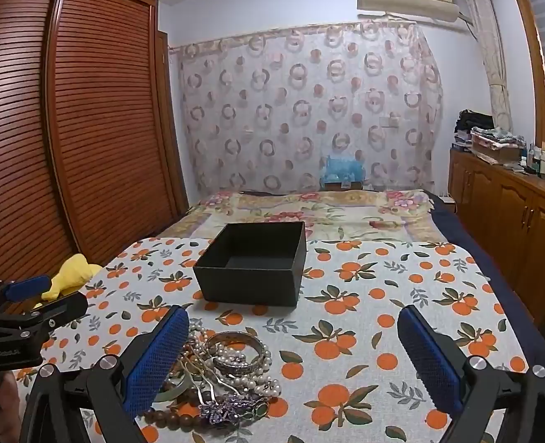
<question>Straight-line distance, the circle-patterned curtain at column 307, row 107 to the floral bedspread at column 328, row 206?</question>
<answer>About 107 centimetres</answer>
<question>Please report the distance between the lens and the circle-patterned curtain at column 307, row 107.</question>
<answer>About 199 centimetres</answer>
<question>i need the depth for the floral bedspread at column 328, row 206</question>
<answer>About 139 centimetres</answer>
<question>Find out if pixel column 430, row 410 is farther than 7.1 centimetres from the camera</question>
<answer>Yes</answer>
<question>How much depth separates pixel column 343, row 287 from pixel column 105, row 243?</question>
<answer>About 62 centimetres</answer>
